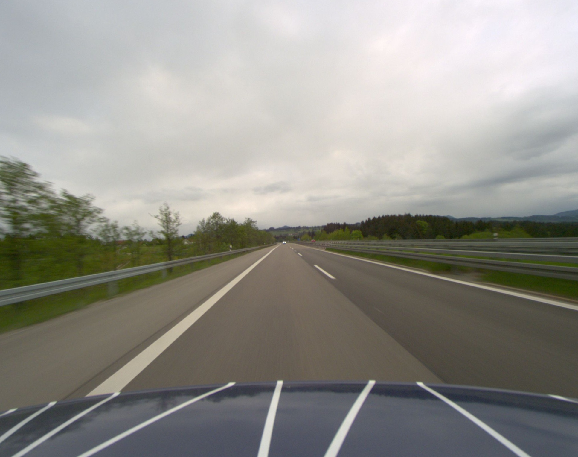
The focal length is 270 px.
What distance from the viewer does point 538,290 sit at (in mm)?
7217

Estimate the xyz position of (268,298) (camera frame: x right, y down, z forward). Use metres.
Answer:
(-0.61, 2.08, 7.91)

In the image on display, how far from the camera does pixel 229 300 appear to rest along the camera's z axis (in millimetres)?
7747

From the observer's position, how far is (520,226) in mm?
36411

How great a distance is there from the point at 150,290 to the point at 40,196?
1100 cm

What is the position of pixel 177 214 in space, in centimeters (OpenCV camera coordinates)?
(-1254, -154, 3017)

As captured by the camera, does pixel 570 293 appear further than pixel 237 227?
No

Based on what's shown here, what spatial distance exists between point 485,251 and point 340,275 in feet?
23.1

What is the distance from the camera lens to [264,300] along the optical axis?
7612 millimetres

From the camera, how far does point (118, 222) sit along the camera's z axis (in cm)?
2880

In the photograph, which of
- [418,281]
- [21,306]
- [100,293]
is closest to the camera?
[21,306]

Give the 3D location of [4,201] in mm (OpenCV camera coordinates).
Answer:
(-13636, -1279, 12711)

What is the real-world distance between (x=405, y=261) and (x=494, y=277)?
6278 mm

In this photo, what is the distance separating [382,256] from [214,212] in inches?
2284

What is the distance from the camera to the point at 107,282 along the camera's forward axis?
8348 millimetres

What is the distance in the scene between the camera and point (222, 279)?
40.3ft

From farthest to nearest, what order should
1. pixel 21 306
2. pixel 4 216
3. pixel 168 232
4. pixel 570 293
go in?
pixel 168 232 → pixel 4 216 → pixel 570 293 → pixel 21 306

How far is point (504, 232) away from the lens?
38.0 meters

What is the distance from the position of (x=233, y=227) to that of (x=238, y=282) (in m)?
57.3

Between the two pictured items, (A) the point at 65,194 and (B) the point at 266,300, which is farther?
(A) the point at 65,194

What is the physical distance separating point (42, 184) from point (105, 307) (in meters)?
11.6

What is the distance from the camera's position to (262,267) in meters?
17.6

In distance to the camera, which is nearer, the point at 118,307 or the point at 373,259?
the point at 118,307
